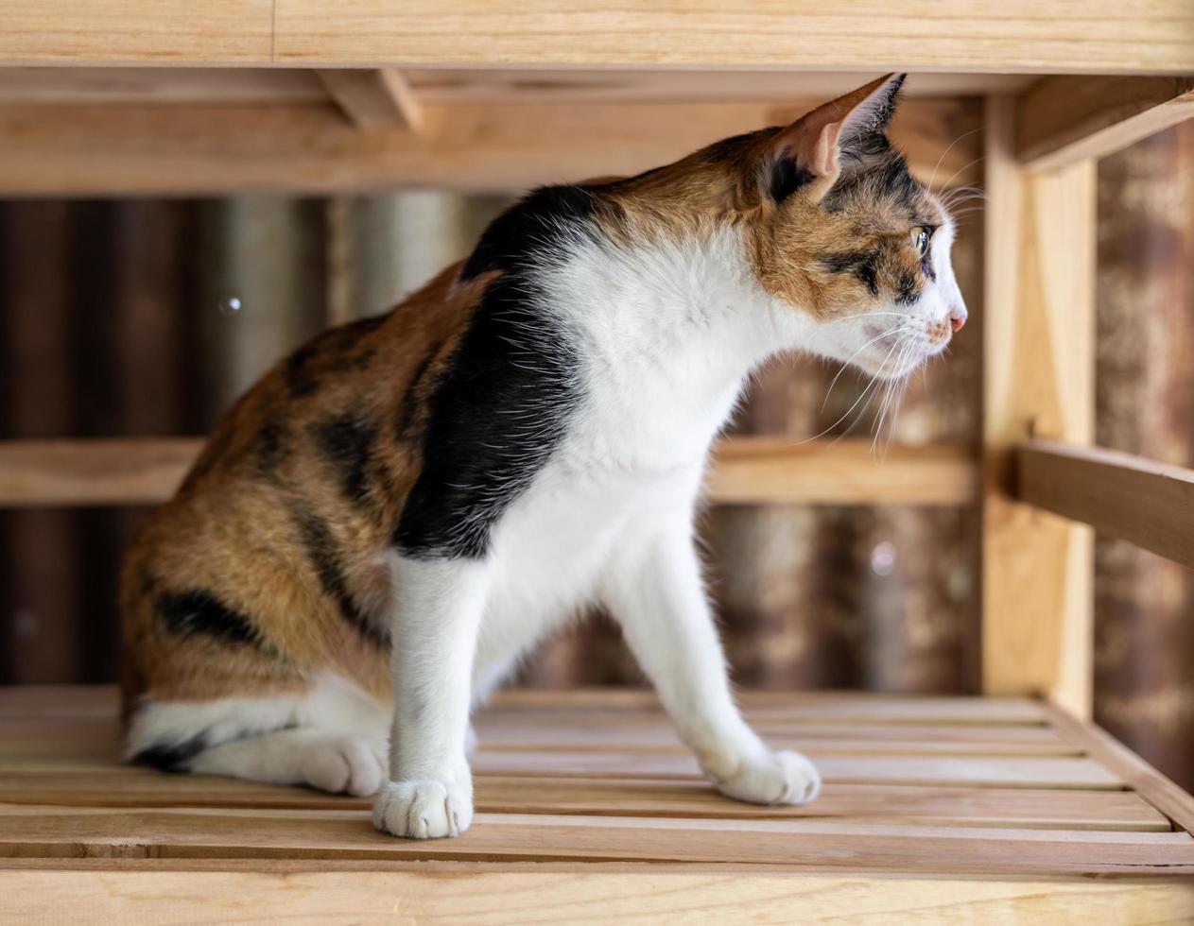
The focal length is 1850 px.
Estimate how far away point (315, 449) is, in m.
0.801
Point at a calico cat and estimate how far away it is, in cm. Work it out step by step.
Position in the image: (516, 469)
Edge pixels: (146, 762), (904, 164)
Span in pixels = √((904 − 146)² + (762 − 164)²) = 965 px
Actual span ≈ 39.0 cm
Depth = focal length × actual span ÷ span in pixels = 1850 × 39.0 ÷ 965 = 74.8 cm
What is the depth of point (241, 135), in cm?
93.7
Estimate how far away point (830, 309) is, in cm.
72.9
